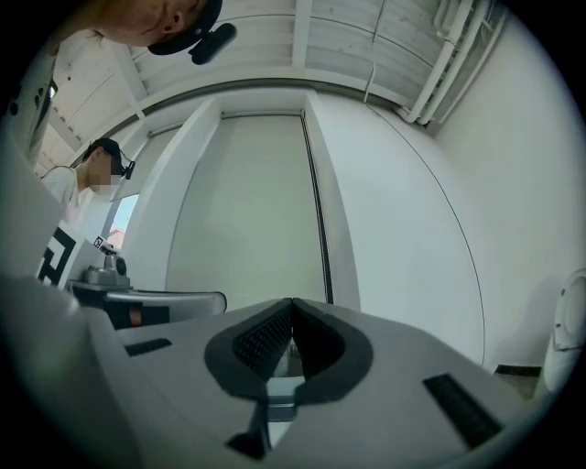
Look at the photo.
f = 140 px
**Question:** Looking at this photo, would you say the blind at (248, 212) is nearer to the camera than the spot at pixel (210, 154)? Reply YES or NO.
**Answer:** YES

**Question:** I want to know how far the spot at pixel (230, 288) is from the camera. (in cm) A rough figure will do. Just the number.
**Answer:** 51

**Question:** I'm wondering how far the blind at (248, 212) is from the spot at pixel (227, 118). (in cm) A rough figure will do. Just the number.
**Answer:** 106

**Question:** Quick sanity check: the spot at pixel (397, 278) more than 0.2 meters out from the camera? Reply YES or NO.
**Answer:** YES

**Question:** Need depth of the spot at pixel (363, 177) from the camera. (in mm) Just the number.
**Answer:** 505

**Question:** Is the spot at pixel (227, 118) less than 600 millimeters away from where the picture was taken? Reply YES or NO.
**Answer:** NO

